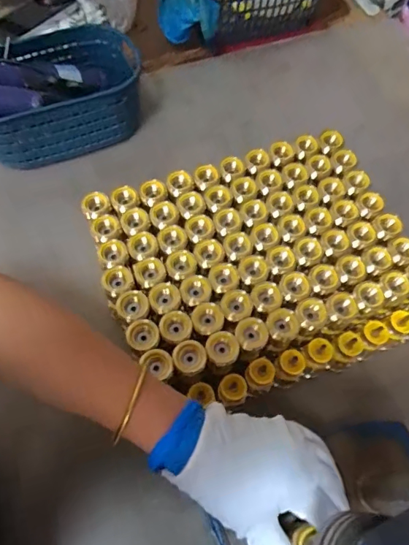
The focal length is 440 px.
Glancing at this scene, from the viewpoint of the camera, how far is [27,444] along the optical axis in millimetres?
443

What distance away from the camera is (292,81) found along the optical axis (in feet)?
2.167

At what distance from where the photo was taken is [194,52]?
2.249ft

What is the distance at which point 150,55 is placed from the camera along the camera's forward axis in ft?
2.295

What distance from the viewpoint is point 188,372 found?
40.5 cm

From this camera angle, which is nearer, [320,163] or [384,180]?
[320,163]

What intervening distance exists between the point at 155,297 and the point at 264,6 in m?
0.482

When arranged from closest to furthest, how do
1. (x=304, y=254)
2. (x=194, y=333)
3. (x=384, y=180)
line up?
(x=194, y=333)
(x=304, y=254)
(x=384, y=180)

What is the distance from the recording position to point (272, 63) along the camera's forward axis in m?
0.679

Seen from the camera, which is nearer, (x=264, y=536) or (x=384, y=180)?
(x=264, y=536)

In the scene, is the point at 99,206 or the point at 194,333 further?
the point at 99,206

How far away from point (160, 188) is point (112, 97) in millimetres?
134

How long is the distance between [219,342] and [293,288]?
0.314 feet

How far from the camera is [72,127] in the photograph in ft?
1.793

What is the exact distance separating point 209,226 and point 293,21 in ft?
1.431

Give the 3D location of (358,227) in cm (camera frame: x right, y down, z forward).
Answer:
(16.8, -4.9, 48.5)

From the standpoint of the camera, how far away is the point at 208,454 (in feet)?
1.010

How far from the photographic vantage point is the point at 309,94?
25.65 inches

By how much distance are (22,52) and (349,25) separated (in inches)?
20.33

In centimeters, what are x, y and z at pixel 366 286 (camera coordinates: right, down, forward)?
(16.3, 1.4, 45.0)

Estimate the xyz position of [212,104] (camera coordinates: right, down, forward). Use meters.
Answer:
(0.012, -0.245, 0.649)

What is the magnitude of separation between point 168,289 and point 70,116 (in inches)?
10.15

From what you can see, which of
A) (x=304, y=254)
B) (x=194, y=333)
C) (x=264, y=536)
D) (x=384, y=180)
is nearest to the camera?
(x=264, y=536)
